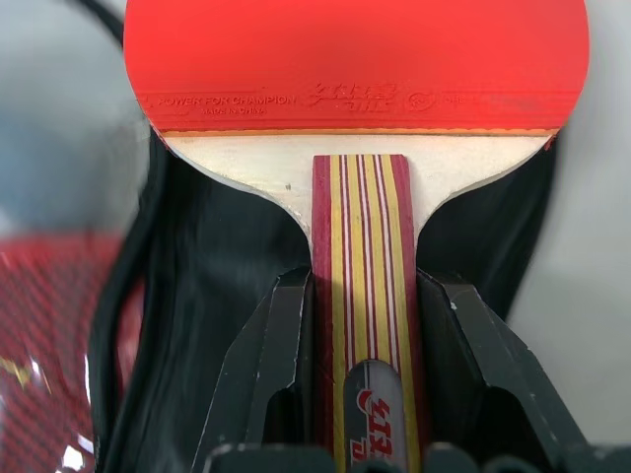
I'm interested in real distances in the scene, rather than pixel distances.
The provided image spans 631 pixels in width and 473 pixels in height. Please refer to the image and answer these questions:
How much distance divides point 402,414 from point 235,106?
9.1 centimetres

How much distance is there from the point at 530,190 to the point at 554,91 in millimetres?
37

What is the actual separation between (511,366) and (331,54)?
94mm

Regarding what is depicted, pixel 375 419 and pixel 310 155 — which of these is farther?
pixel 310 155

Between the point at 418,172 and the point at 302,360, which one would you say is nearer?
the point at 302,360

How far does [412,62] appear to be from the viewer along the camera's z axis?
0.370ft

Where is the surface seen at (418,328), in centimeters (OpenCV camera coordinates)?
(2.3, 1.9, 8.2)

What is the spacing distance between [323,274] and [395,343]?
0.021 meters

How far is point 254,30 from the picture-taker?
11.3 cm

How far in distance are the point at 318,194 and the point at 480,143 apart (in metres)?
0.052

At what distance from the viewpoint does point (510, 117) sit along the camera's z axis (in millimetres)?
112

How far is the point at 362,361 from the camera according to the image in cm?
7.7

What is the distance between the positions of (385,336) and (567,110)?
0.090 metres

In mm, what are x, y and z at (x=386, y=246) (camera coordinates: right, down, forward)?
(17, 2, 89)

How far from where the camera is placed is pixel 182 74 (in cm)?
11.2

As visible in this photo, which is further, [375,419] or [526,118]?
[526,118]

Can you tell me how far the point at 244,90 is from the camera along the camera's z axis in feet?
0.368

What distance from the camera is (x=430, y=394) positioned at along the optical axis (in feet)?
0.246

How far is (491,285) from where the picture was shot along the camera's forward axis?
13.0 cm

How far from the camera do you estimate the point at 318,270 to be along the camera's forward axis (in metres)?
0.086

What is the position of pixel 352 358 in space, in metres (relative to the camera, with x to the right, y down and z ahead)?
(0.008, 0.024, 0.077)
